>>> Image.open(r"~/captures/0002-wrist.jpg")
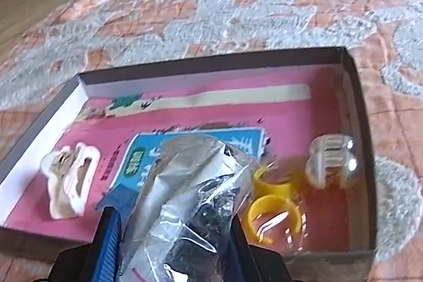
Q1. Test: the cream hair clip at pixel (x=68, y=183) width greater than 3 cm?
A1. Yes

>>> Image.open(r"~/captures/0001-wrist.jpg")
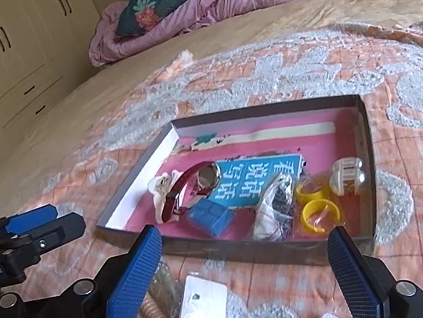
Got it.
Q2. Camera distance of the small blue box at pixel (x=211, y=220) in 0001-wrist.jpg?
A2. Approximately 27.6 cm.

